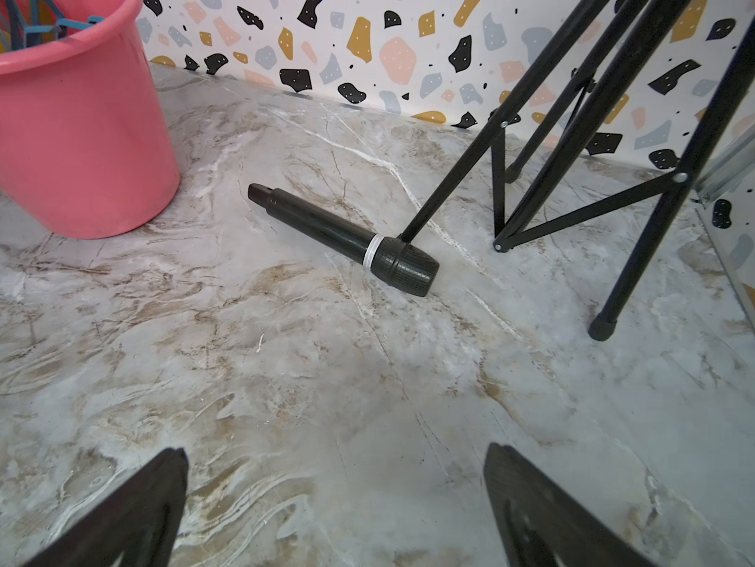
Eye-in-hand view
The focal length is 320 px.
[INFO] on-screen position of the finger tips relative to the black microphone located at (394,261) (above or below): below
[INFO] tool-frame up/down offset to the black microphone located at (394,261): 3.3 cm down
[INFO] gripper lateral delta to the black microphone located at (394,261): 5.1 cm right
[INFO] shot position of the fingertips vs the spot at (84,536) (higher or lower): higher
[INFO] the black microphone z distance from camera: 30.8 cm
